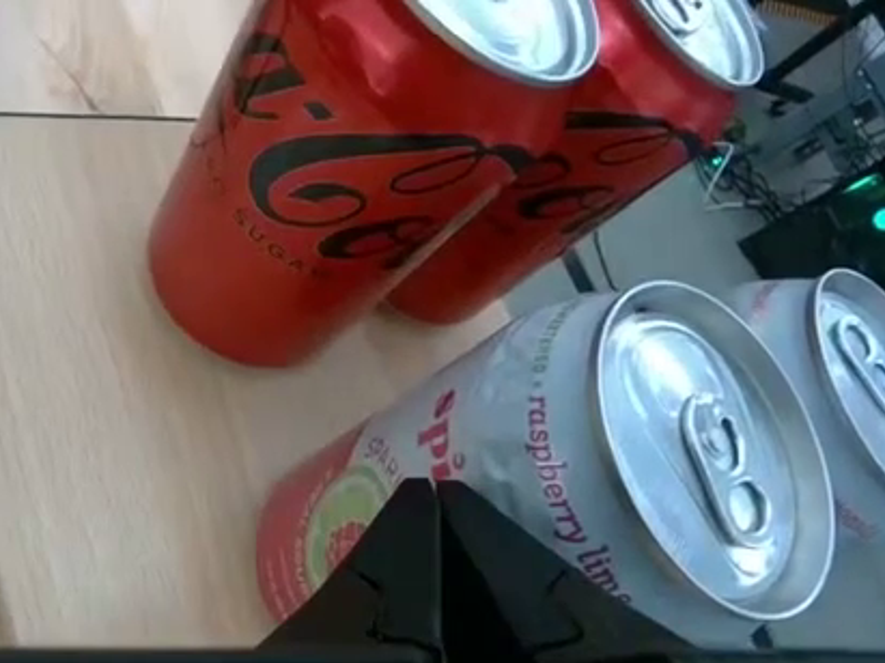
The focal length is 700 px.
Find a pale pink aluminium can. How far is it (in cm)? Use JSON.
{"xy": [614, 418], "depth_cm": 9.6}
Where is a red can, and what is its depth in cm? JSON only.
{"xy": [390, 100], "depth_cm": 12.1}
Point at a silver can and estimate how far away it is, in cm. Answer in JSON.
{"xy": [836, 330], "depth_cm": 13.4}
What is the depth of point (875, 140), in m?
2.102
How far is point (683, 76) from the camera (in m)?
0.153
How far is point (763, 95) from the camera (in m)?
2.405
